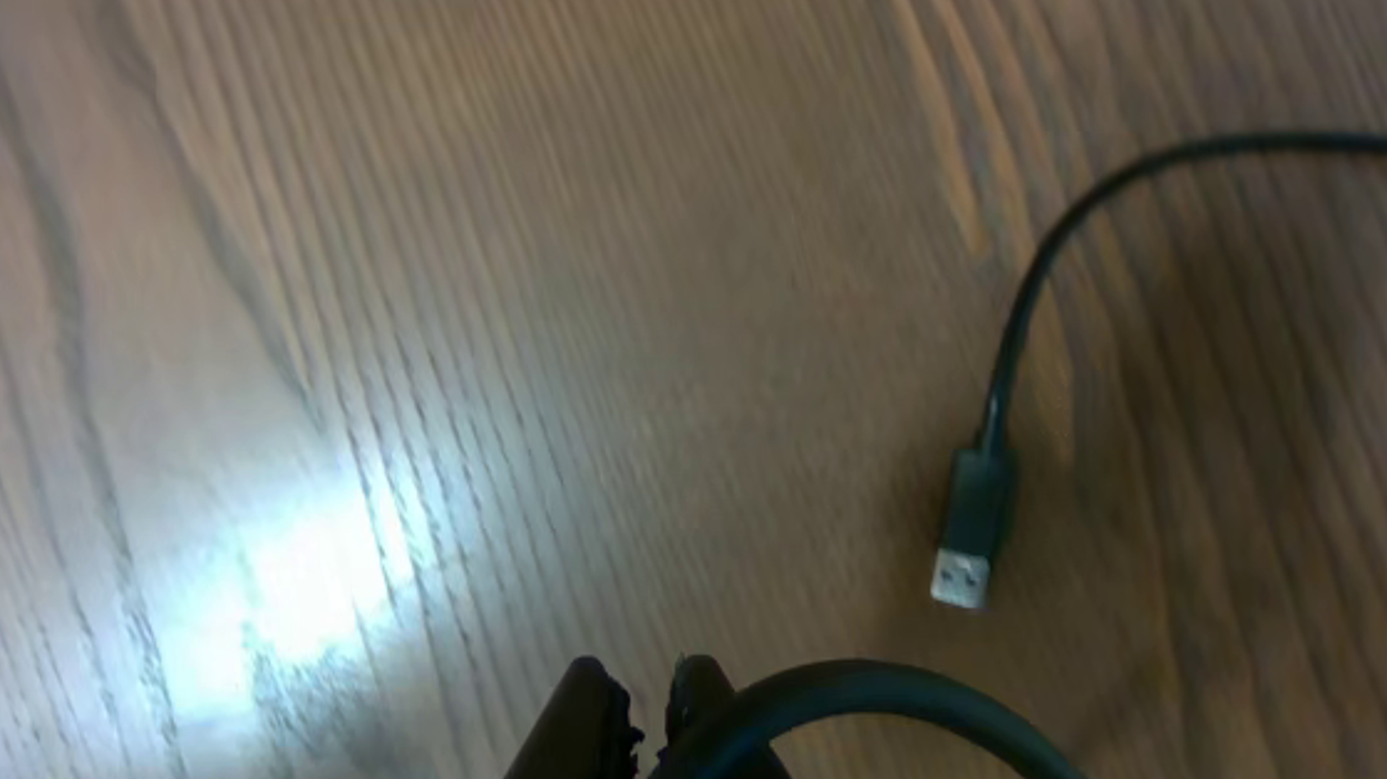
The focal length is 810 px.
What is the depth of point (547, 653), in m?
0.219
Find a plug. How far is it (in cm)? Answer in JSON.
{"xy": [983, 467], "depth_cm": 20.8}
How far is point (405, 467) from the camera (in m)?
0.223
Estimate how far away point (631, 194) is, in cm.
21.9
